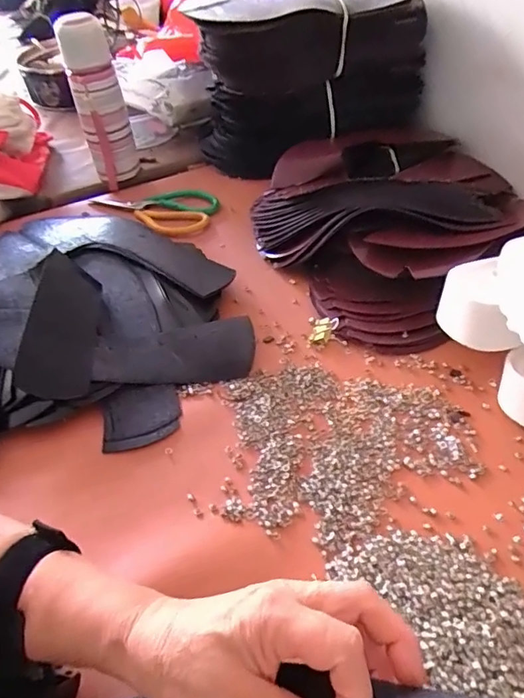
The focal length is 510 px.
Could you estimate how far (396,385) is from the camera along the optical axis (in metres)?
0.47

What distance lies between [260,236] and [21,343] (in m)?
0.30

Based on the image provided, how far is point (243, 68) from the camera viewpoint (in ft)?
2.06

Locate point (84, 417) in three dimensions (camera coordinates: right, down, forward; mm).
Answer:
(-159, 61, 471)

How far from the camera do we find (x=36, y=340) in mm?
502

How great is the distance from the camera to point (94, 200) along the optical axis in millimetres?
724

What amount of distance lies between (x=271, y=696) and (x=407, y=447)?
239mm

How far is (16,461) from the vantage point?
449 mm

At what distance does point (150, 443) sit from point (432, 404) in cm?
25.0

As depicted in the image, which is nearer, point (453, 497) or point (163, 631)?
point (163, 631)

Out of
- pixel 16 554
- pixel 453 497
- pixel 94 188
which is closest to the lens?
pixel 16 554

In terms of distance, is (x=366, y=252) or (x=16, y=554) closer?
(x=16, y=554)

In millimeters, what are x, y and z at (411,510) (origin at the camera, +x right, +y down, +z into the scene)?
(114, 122, 397)

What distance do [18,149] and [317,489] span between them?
27.02 inches

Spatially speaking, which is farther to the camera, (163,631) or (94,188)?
(94,188)

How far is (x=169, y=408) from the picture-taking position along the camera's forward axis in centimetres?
47.7

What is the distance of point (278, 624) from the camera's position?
24.3 cm

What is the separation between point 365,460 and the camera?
42.6 cm

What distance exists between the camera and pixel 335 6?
57.8 cm

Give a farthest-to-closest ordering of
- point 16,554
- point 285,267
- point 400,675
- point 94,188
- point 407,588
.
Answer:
1. point 94,188
2. point 285,267
3. point 407,588
4. point 16,554
5. point 400,675

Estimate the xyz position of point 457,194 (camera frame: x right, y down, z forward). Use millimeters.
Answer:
(213, -168, 547)

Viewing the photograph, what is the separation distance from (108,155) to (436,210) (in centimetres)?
45.9

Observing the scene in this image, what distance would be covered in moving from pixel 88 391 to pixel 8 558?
19.7 centimetres
